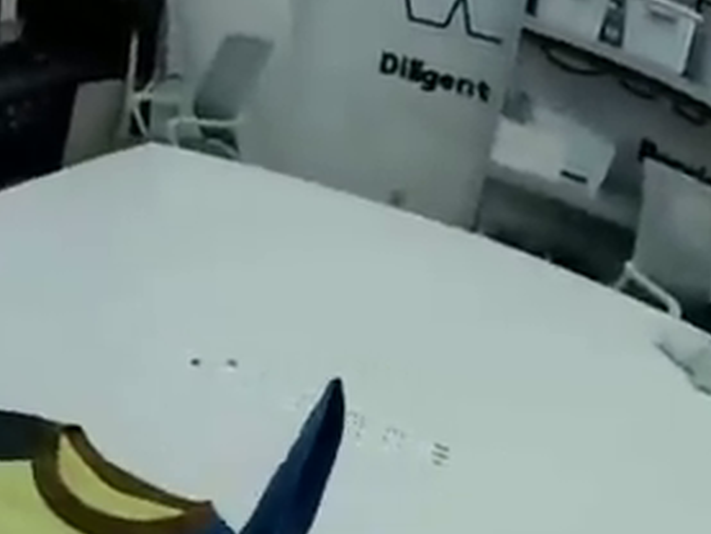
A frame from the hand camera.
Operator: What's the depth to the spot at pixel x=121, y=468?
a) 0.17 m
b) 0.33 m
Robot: b)
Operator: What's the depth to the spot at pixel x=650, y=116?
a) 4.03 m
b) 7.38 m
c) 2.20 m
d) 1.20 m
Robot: c)
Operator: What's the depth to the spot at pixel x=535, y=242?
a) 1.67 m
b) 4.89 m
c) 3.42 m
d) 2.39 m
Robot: d)
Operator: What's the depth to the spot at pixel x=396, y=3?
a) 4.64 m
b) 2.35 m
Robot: b)
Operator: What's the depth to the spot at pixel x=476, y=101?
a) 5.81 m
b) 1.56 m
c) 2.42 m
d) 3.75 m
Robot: c)
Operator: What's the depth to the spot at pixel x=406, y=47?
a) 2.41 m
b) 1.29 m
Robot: a)
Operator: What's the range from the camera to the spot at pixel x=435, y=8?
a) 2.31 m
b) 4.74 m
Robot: a)
